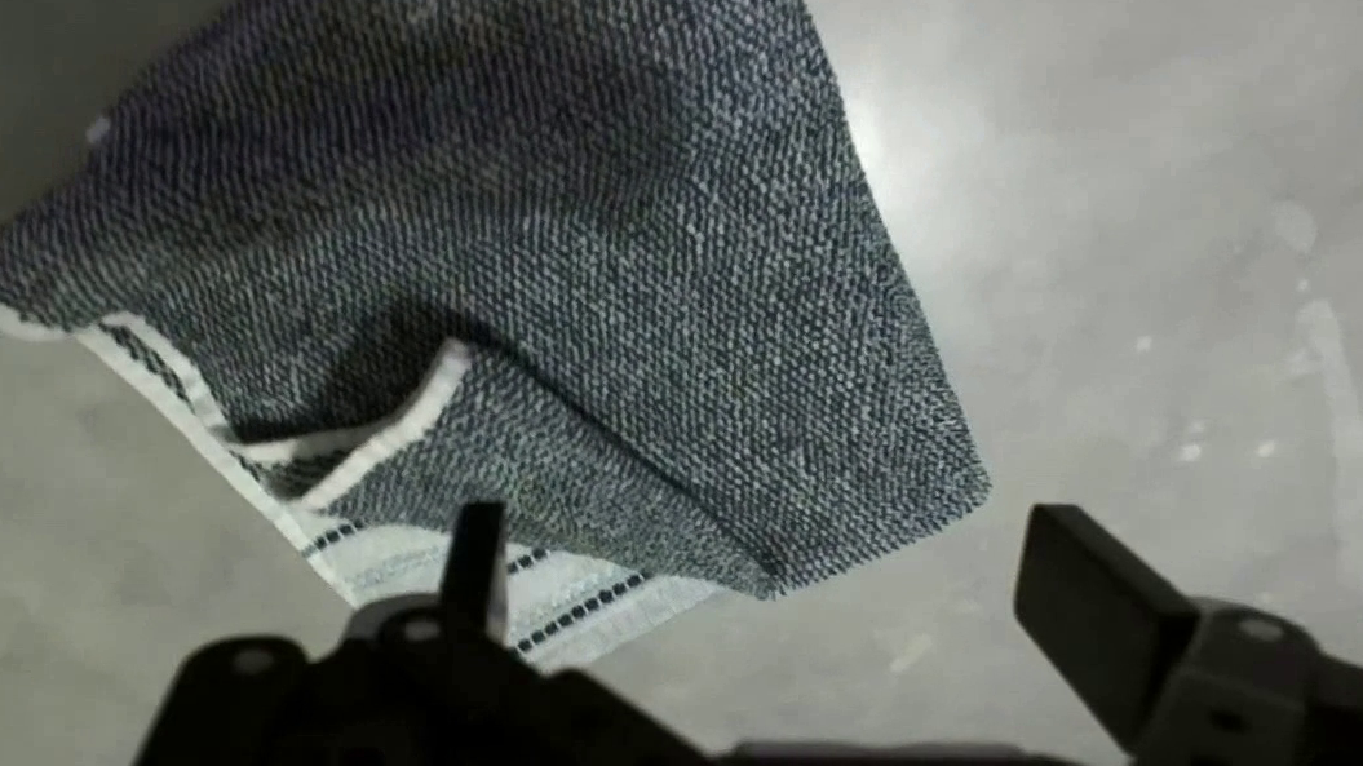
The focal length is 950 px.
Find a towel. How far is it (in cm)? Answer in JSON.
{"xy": [618, 244], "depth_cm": 27.8}
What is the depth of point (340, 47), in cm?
24.9
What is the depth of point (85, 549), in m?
0.343
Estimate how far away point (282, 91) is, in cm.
25.0
